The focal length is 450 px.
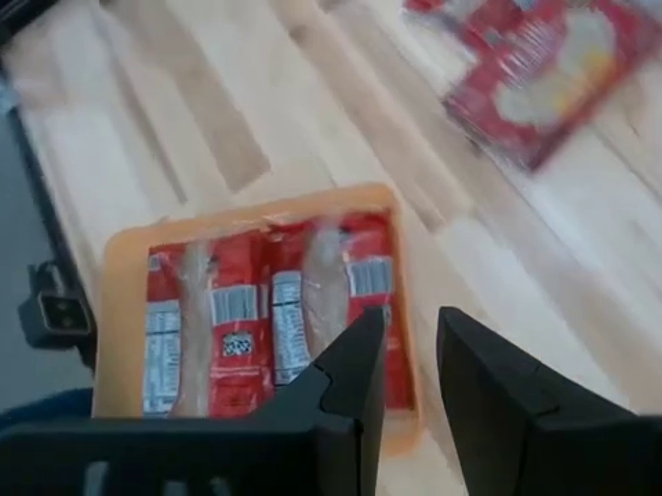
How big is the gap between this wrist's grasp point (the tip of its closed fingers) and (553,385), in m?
0.045

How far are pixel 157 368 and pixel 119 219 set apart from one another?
0.191 m

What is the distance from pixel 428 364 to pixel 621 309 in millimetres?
147

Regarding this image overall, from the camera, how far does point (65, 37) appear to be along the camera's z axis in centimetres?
59.4

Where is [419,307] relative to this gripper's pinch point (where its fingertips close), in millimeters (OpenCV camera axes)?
(52, 29, 249)

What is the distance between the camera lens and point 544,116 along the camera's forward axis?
1.139 feet

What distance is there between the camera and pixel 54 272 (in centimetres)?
47.6

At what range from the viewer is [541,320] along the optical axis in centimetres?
32.3

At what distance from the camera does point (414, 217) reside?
37.7cm

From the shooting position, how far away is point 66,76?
57.4cm

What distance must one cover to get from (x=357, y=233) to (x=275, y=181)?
0.437 feet

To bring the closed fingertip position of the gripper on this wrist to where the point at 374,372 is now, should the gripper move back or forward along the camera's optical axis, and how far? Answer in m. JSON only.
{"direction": "back", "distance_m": 0.034}

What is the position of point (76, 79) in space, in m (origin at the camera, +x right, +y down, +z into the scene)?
(-0.305, -0.204, 0.567)

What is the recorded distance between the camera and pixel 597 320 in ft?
1.016

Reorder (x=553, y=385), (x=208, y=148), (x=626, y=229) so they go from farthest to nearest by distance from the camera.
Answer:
1. (x=208, y=148)
2. (x=626, y=229)
3. (x=553, y=385)

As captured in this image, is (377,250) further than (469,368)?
Yes

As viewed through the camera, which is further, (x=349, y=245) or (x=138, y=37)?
(x=138, y=37)

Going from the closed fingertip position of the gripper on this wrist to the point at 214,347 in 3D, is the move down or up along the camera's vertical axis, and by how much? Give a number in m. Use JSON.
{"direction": "down", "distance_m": 0.058}

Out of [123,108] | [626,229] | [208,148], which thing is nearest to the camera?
[626,229]

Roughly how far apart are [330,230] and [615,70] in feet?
0.849

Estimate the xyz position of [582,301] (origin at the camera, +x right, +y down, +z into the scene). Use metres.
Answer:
(0.187, 0.039, 0.316)

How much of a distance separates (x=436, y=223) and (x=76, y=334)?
33.9cm

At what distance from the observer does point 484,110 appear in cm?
36.4

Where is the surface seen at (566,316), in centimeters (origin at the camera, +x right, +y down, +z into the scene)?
(17.5, 5.1, 31.7)

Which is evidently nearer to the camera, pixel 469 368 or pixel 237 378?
pixel 469 368

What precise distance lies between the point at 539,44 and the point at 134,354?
0.427 meters

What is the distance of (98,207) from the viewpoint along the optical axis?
50.1 centimetres
